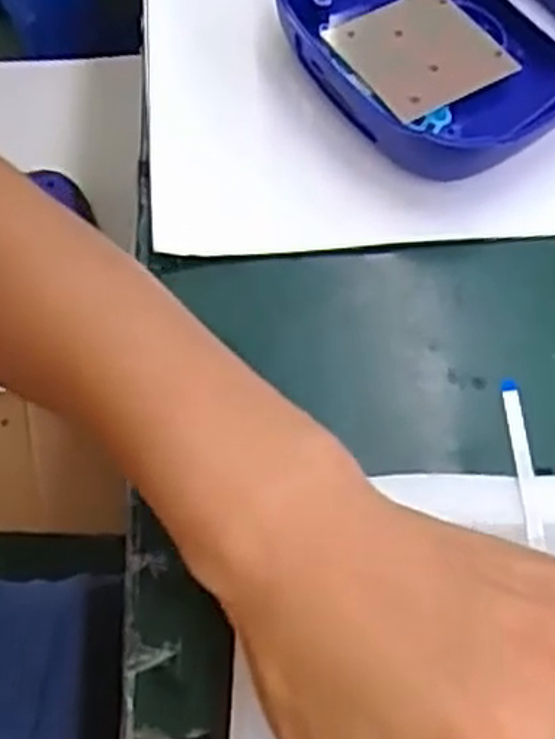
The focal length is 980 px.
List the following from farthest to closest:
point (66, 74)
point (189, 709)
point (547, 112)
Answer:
1. point (66, 74)
2. point (547, 112)
3. point (189, 709)

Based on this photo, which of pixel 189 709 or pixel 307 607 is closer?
pixel 307 607

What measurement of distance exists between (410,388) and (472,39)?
20.5 cm

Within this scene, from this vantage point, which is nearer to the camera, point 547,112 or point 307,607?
point 307,607

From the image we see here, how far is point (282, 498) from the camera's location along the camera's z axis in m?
0.309

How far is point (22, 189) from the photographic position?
39.2 centimetres

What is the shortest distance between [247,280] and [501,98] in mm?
174

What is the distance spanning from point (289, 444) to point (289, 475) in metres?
0.013

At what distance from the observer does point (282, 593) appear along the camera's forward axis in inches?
11.45

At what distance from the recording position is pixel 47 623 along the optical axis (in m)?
0.539

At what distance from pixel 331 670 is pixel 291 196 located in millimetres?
339

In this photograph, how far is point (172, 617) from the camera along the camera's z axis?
1.326 feet

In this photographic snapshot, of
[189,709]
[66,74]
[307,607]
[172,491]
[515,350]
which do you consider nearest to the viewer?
[307,607]

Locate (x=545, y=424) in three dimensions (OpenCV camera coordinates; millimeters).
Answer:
(121, 24, 441)

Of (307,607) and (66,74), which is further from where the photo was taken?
(66,74)

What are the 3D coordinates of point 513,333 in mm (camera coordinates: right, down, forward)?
(112, -18, 461)

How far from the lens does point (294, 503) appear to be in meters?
0.308

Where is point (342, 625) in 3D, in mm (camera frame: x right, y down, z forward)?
(18, 70, 277)

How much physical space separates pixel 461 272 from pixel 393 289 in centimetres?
3.6

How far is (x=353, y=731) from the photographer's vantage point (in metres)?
0.272

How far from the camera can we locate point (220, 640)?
1.307ft

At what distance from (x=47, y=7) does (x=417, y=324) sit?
1092 millimetres

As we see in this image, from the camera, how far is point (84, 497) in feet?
3.090
